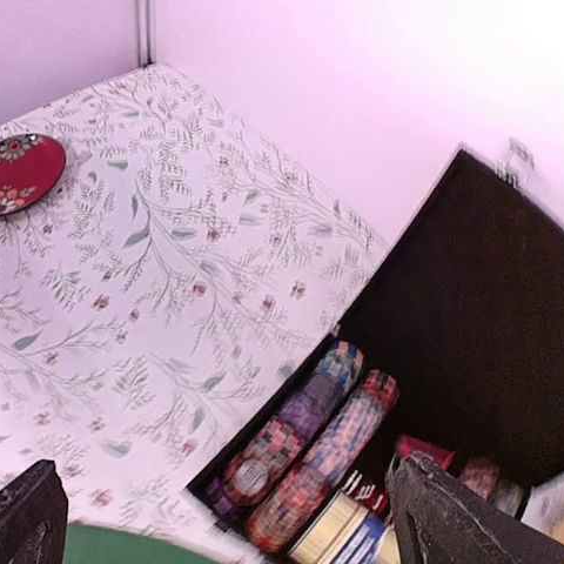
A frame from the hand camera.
- Give the distance from the end effector fingertips to the black case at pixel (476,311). Answer in centimetres.
= 28.2
